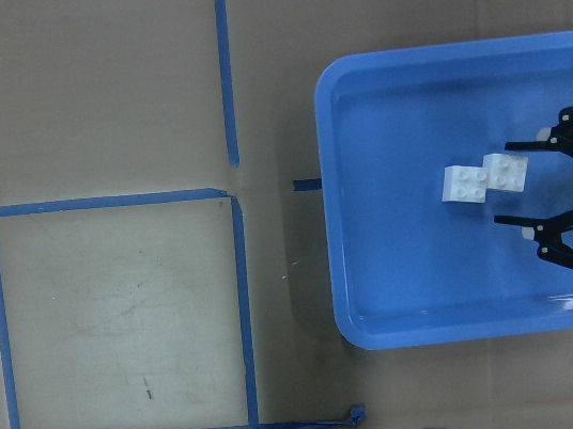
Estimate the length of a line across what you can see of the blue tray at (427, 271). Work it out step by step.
True size ≈ 26.1 cm
Edge pixels: (441, 46), (468, 338)
Size in pixels = √((468 − 441)² + (338 − 46)²) = 293 px
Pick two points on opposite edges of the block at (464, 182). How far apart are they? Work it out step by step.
True size ≈ 3.1 cm
Edge pixels: (464, 200), (465, 166)
Size in pixels = √((465 − 464)² + (200 − 166)²) = 34 px
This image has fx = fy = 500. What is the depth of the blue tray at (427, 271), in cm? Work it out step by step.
Depth = focal length × true size / size in pixels = 500 × 26.1 / 293 = 44.5 cm
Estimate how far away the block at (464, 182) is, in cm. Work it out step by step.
Depth = focal length × true size / size in pixels = 500 × 3.1 / 34 = 45.6 cm
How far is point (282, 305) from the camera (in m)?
0.49
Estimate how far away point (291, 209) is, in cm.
47.7
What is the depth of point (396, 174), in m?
0.47
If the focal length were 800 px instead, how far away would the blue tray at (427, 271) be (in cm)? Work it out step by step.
Depth = focal length × true size / size in pixels = 800 × 26.1 / 293 = 71.3 cm
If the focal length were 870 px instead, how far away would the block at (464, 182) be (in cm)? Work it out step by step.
Depth = focal length × true size / size in pixels = 870 × 3.1 / 34 = 79.3 cm
